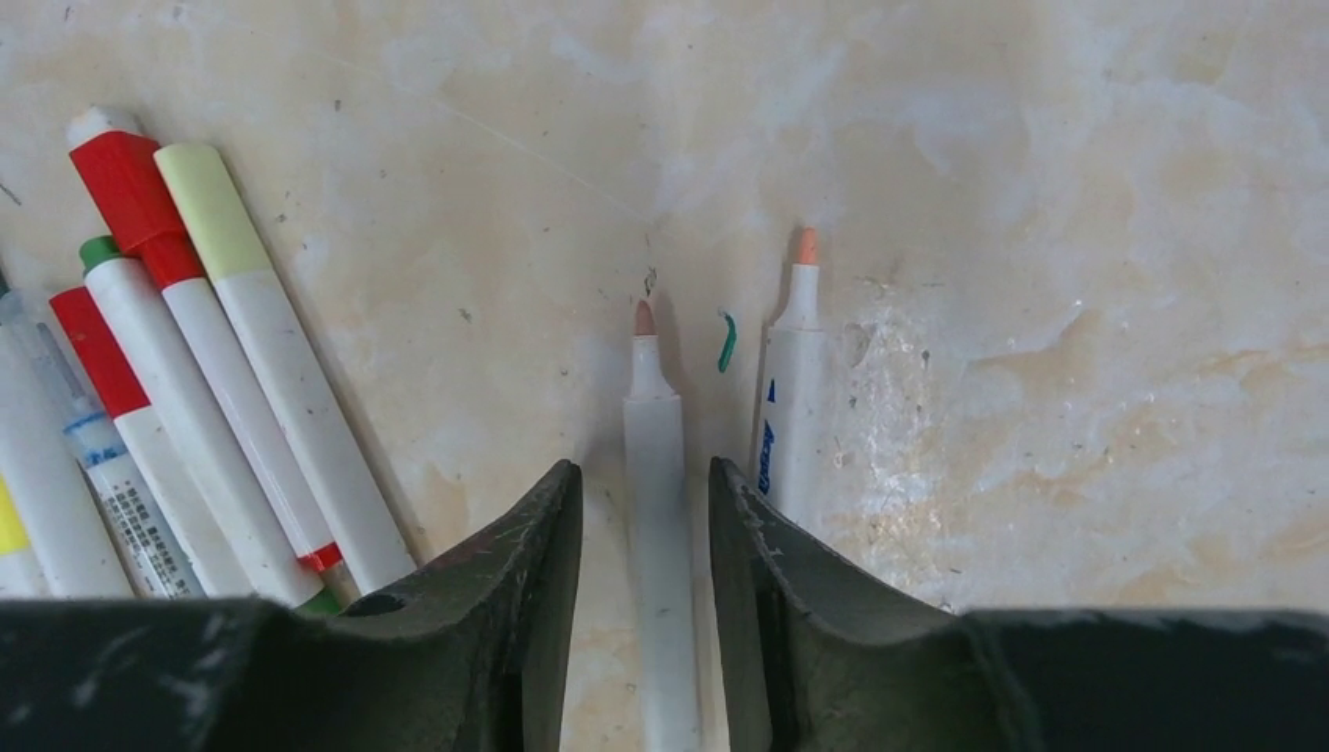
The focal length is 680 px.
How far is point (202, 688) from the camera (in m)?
0.032
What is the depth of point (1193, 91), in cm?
13.5
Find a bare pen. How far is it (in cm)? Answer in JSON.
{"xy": [660, 517], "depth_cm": 15.1}
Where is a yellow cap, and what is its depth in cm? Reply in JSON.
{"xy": [212, 212], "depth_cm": 14.7}
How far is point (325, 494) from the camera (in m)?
0.155
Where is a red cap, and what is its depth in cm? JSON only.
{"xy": [116, 185], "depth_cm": 14.3}
